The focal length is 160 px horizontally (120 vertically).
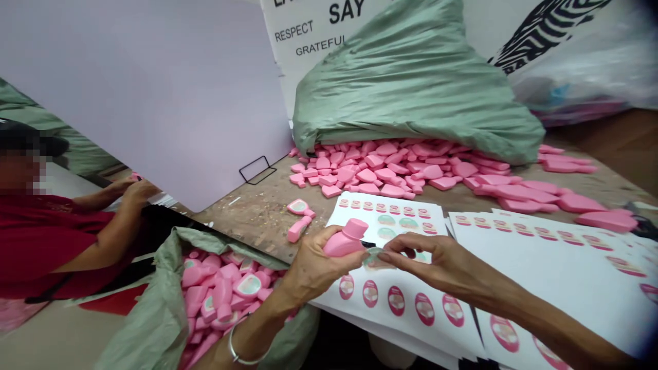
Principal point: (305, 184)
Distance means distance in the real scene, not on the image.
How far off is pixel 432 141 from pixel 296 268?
2.281ft

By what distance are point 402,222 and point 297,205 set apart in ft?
0.917

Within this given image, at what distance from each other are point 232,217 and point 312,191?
0.931 feet

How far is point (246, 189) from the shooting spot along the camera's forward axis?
2.060ft

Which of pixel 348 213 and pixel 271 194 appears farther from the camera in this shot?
pixel 271 194

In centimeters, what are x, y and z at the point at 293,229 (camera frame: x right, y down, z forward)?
(-2.8, 14.1, 37.4)

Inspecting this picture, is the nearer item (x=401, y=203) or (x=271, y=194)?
(x=401, y=203)

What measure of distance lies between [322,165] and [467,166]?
45.4 centimetres

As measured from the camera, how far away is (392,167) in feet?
1.741

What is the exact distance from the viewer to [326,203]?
0.502 meters

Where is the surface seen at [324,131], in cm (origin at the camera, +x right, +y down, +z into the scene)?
(6.5, -24.4, 56.3)

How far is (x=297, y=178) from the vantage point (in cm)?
60.1

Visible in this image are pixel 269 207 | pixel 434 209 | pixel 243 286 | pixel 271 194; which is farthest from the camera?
pixel 271 194

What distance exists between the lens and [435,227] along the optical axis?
370 millimetres

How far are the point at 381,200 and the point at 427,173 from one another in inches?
7.97

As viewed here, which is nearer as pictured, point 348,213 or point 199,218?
point 348,213

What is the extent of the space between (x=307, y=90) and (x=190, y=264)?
0.969 m

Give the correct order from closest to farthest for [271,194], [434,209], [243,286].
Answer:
[243,286]
[434,209]
[271,194]

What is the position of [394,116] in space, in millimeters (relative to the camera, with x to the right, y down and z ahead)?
(314, -319, 569)

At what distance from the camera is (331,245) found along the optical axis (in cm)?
20.0

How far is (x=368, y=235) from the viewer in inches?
14.74

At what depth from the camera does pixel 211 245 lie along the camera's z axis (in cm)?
47.2

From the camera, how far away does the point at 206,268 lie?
41.8 cm
